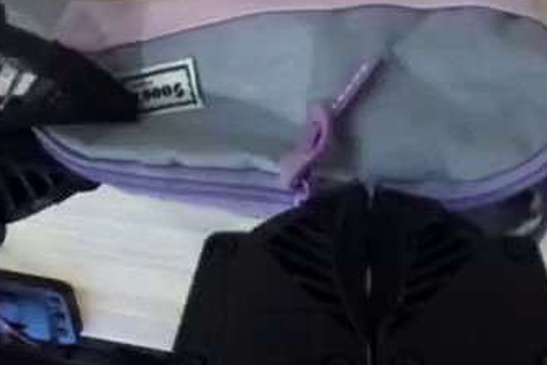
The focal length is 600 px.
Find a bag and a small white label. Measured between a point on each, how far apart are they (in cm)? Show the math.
Bag: at (388, 84), depth ≈ 22.3 cm
Small white label: at (164, 85), depth ≈ 24.1 cm
Difference in the image plane ≈ 8.9 cm
Depth difference = 24.1 - 22.3 = 1.8 cm
Distance = sqrt(difference in the image plane^2 + depth difference^2) = sqrt(8.9^2 + 1.8^2) = 9.1 cm
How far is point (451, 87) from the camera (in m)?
0.217
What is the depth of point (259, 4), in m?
0.240
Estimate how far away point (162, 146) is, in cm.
22.1
